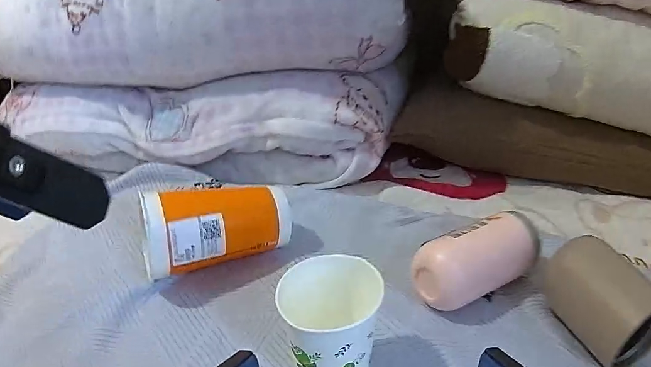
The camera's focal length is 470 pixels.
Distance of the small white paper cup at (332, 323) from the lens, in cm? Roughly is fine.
28
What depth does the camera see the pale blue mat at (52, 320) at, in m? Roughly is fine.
0.35
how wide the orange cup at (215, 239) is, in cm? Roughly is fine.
7
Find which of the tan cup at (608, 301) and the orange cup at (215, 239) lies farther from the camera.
orange cup
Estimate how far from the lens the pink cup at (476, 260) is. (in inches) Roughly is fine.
15
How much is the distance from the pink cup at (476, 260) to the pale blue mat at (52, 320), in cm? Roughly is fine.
38
